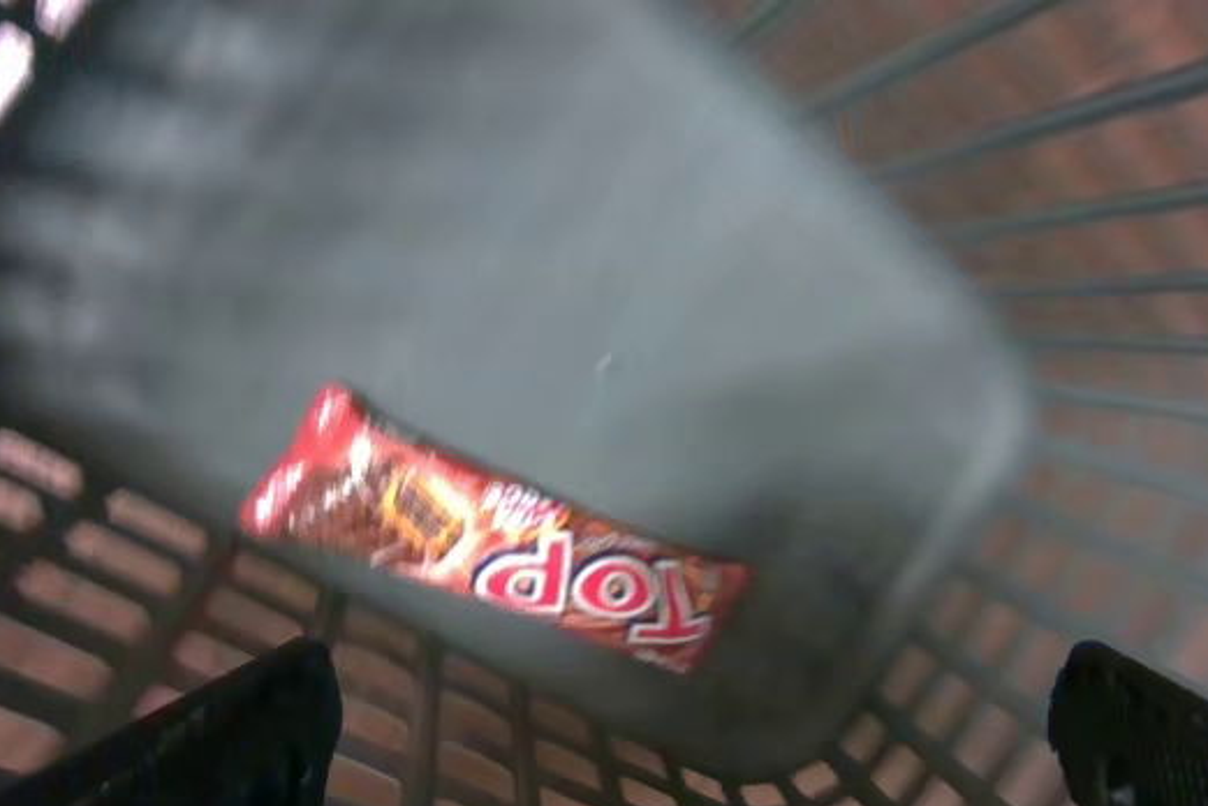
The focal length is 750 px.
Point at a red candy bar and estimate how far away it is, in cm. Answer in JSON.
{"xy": [489, 538], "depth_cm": 26.5}
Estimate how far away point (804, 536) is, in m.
0.315
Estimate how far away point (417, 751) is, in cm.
21.4
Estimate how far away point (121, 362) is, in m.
0.226
